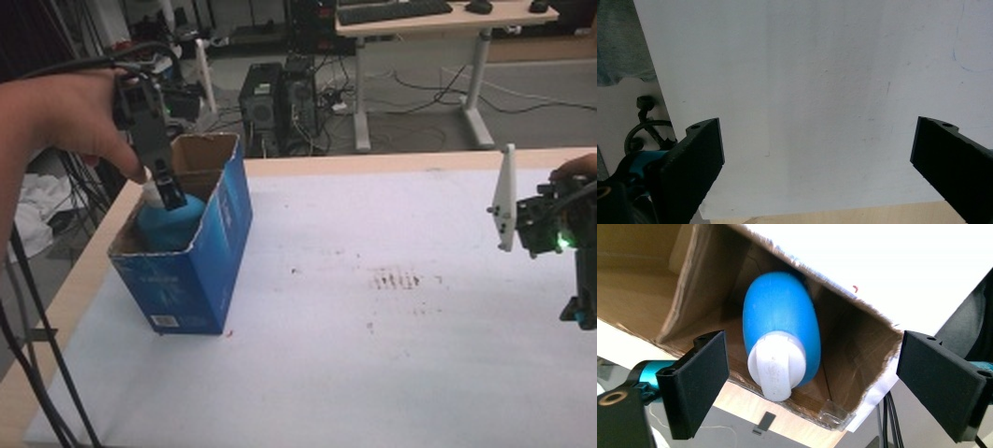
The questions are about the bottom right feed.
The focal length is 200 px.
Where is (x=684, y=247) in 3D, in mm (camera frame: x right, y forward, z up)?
(-154, 279, 123)

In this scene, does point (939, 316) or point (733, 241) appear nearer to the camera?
point (733, 241)

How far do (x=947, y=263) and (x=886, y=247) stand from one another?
8.8cm

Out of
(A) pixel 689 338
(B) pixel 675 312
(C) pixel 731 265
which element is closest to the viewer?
(B) pixel 675 312

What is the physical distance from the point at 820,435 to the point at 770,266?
1.075 ft

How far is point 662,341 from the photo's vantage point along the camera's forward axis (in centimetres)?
14.2

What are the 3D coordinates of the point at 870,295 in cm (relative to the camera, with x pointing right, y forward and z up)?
(10.7, 29.0, 5.8)

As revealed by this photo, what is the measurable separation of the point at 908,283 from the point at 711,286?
0.843 ft

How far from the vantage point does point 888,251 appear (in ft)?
0.885

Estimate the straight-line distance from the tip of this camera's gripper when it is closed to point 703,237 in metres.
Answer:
0.098

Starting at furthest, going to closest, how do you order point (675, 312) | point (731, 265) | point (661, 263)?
point (661, 263)
point (731, 265)
point (675, 312)

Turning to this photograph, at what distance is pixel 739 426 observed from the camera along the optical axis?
42.5 centimetres

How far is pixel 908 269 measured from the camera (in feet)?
0.908

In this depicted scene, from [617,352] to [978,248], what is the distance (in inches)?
22.75

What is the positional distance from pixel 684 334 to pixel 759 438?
351 millimetres

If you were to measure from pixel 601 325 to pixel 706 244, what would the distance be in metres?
0.331

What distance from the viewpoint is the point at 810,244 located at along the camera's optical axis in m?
0.269

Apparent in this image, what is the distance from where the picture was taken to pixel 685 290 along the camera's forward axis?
0.445 feet

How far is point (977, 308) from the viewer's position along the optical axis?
36.2 centimetres

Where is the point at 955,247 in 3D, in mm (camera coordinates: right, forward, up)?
(212, 266, 117)

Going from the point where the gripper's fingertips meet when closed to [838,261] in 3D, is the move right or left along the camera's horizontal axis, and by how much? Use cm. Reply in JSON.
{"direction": "right", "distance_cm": 4.9}

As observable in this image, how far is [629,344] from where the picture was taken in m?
0.347

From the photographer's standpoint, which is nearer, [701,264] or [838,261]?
[701,264]

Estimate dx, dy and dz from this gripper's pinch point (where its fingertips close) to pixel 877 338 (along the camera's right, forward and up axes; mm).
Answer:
(59, 56, 6)

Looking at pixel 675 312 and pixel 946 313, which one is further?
pixel 946 313

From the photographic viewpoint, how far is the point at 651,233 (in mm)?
240

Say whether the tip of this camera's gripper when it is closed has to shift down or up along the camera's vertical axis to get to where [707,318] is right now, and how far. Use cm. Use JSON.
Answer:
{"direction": "up", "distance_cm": 2.5}
